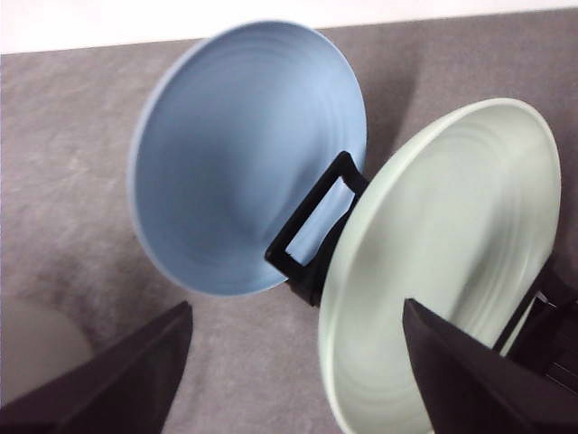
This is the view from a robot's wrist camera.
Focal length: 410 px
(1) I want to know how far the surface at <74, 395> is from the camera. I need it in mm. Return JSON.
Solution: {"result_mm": 75}
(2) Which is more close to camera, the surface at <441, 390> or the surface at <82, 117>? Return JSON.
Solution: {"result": "surface at <441, 390>"}
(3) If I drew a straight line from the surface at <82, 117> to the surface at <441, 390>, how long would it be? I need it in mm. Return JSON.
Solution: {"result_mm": 602}
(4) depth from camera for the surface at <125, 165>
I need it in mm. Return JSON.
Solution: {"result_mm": 504}
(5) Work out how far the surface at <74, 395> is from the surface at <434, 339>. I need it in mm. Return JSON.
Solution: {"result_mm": 78}
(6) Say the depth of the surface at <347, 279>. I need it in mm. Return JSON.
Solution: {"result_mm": 169}
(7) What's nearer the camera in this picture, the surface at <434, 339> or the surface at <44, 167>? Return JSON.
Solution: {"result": "surface at <434, 339>"}
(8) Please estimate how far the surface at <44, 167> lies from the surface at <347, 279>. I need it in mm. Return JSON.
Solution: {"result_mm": 532}
